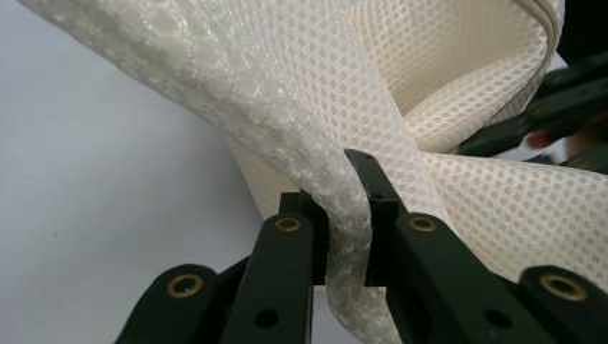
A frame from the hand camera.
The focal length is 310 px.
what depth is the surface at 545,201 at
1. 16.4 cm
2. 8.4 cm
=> 1. 16.4 cm
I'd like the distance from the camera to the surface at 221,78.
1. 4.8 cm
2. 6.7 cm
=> 2. 6.7 cm
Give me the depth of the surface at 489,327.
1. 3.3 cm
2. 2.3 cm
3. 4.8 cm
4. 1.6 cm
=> 3. 4.8 cm
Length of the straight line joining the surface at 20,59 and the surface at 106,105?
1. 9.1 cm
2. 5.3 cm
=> 2. 5.3 cm
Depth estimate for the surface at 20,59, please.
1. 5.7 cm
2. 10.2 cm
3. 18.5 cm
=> 3. 18.5 cm
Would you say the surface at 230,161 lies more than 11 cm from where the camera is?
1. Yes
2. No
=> 1. Yes
